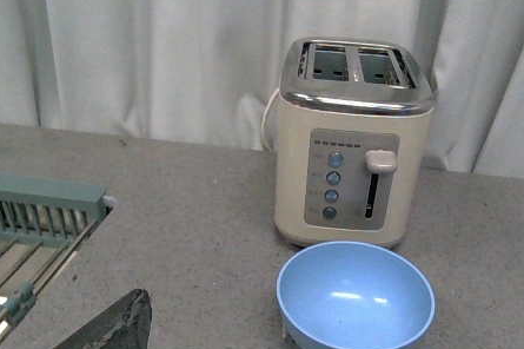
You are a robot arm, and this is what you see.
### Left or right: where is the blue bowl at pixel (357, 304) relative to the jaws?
Going by the photo, right.

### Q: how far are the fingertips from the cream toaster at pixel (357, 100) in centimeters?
The fingertips are 35.7 centimeters from the cream toaster.

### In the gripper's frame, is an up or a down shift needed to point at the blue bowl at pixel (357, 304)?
You'd move down.

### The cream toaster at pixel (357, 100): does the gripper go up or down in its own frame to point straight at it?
Shift down.

